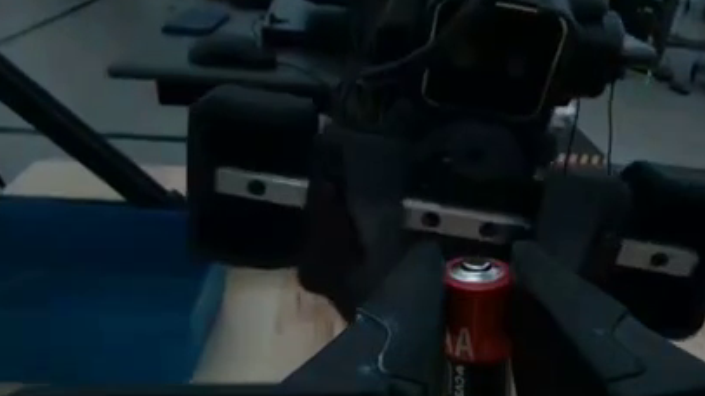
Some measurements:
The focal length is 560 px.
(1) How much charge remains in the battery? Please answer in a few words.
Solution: The photo cannot show that.
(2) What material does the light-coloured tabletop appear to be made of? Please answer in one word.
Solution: Wood
(3) Is pixel column 51, row 303 nearer to the camera than pixel column 395, row 190, or the other way round?
Solution: pixel column 395, row 190
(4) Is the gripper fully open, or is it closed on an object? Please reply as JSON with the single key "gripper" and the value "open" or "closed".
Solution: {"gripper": "closed"}
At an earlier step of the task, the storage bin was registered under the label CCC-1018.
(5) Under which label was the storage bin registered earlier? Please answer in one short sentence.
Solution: The storage bin was registered under the label CCC-1018.
(6) Tell me the distance between the camera and the red-and-black battery near column 474, row 337. Give it in inches.
Solution: roughly 3.6 inches
(7) Checking: how far is pixel column 7, row 89 from pixel column 33, row 252 (inches)?
Solution: roughly 4.8 inches
(8) Judging from the image, how far is the red-and-black battery near column 474, row 337 from pixel column 202, row 296 (inches)?
Solution: roughly 12.5 inches
